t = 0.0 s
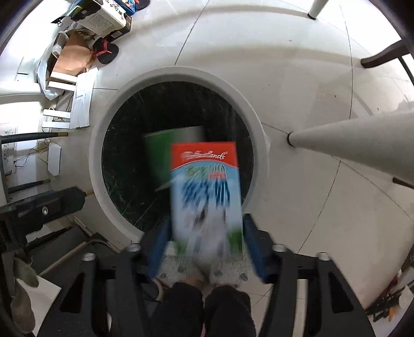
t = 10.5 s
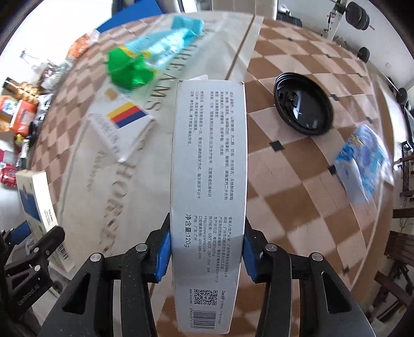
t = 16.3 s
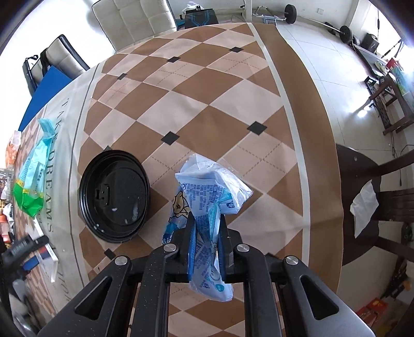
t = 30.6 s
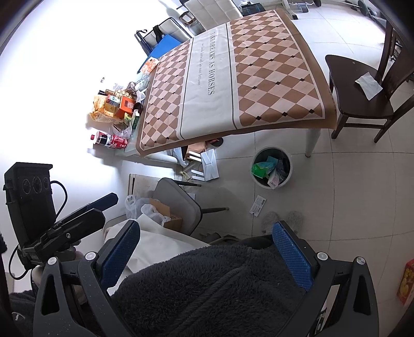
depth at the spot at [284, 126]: 456 mm
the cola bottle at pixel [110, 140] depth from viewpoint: 796 mm
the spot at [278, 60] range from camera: 420 mm
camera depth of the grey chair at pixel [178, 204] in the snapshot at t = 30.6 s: 948 mm
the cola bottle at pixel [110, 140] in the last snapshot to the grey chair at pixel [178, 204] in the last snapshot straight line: 571 mm
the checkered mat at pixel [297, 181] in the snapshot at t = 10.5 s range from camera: 146 mm
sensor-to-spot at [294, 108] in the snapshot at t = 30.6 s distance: 393 mm
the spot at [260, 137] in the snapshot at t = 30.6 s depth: 1142 mm
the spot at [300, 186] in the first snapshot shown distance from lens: 389 mm
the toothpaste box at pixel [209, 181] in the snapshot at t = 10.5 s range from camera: 90 mm
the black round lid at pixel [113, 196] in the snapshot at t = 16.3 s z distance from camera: 134 mm
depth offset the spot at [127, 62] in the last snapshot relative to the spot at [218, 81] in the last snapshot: 367 mm
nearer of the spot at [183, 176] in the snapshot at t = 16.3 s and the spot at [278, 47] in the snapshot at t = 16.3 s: the spot at [183, 176] in the snapshot at t = 16.3 s
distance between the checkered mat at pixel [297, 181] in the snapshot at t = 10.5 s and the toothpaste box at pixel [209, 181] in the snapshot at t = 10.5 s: 109 mm
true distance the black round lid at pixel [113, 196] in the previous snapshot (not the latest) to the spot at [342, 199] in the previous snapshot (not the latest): 221 mm
